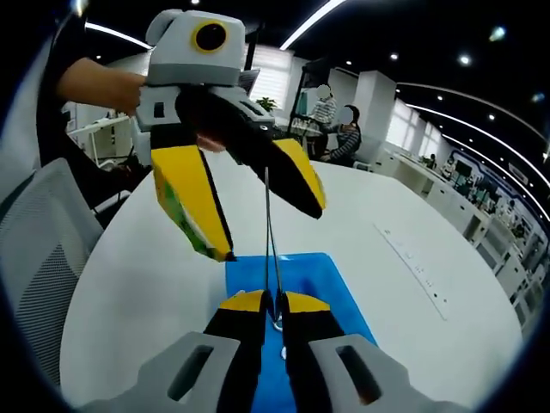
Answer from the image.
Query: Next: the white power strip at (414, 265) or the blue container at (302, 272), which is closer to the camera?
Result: blue container
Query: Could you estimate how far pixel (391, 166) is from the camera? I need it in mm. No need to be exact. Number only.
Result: 2615
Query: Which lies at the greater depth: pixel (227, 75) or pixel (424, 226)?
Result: pixel (424, 226)
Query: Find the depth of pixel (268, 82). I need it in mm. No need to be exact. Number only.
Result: 3479
